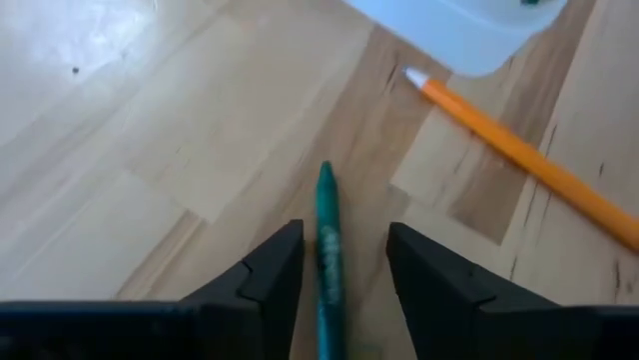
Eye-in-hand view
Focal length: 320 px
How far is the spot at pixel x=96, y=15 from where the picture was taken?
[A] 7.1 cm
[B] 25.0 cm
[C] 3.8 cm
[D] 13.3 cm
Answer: D
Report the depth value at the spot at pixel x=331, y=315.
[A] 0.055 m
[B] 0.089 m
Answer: B
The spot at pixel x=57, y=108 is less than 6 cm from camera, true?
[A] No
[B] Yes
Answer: A
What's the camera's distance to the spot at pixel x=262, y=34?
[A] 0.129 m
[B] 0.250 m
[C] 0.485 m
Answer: A
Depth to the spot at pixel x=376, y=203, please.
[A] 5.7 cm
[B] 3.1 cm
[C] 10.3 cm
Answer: C
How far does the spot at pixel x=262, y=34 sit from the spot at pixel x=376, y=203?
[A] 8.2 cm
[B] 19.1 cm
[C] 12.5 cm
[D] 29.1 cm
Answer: A
